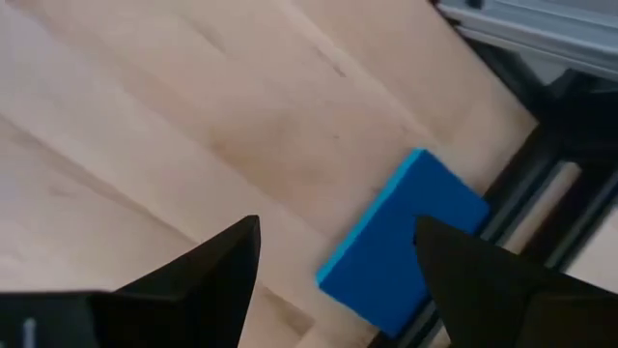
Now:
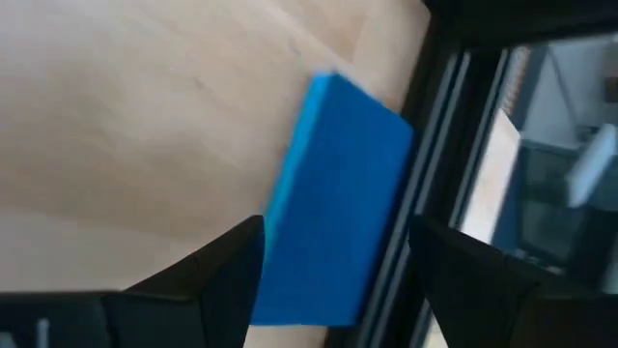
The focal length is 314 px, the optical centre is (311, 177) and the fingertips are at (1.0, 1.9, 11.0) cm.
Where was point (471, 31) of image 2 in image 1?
[570, 143]
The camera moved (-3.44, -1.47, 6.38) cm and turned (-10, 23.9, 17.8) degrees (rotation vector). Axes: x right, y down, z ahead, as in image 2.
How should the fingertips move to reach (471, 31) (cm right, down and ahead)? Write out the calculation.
Match in image 1: (570, 143)
Lens distortion: small
Without the rotation = (570, 143) rotated by (10, -23.9, -17.8) degrees = (381, 50)
Shift in x = 381 - 471 = -90 px
Pixels from centre = 381 - 311 = 70 px
Depth = (focal length * move right - pixels from centre * move ahead) / shift = (314 * (-3.44) - 70 * 6.38) / (-90) = (-1080.16 - 446.6) / (-90) = -1526.76 / (-90) = 17.0 cm
Right of the camera ≈ 8.8 cm
Down from the camera ≈ -8.0 cm
From the fingertips = (right, down, depth) - fingertips = (8.8, -8.0, 17.0) - (1.0, 1.9, 11.0) = (7.8, -9.9, 6.0) cm
Is that point where the fingertips would close? no
